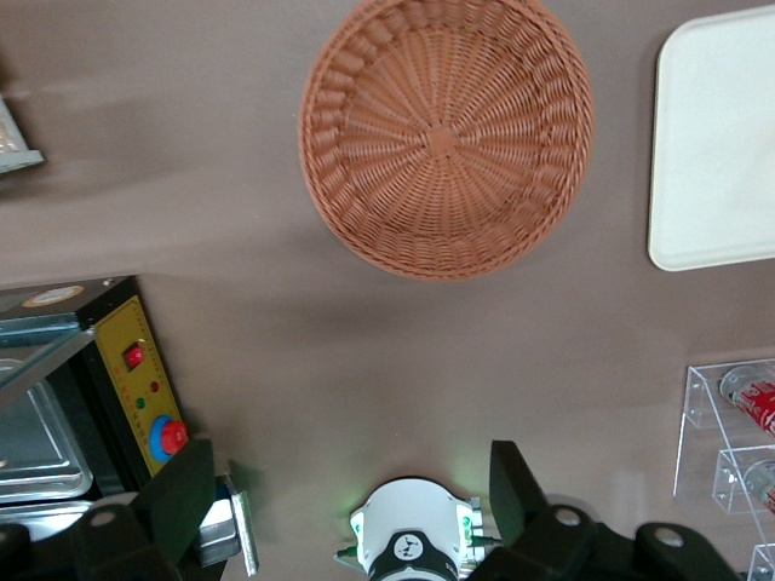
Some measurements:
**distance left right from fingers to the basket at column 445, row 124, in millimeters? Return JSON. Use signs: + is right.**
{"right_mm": 73}

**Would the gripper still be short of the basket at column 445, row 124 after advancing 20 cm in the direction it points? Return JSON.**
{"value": true}

